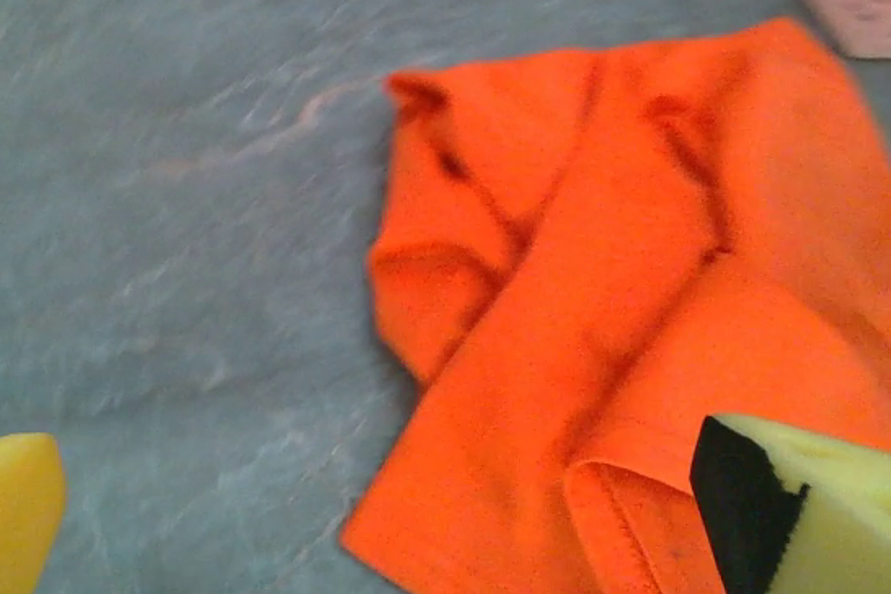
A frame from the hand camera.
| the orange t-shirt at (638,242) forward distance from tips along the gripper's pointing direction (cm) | 16 |
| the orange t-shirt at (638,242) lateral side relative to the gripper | right |
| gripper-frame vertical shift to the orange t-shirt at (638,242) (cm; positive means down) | 5 |
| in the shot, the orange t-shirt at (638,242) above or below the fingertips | above |
